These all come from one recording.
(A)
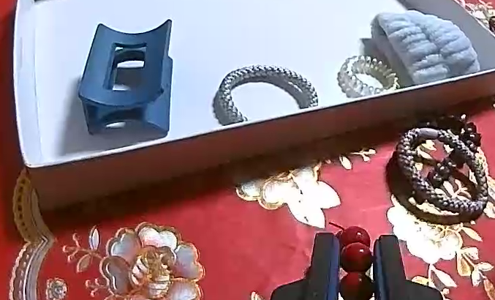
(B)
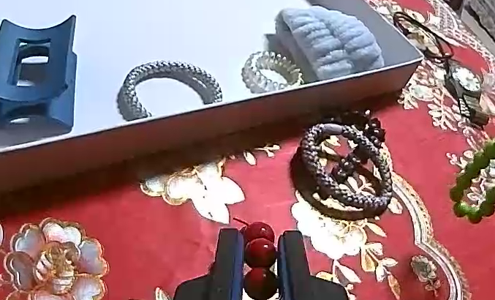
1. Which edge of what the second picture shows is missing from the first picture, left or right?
Right
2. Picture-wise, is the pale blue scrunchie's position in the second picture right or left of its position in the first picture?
Left
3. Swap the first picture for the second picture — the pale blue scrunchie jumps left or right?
Left
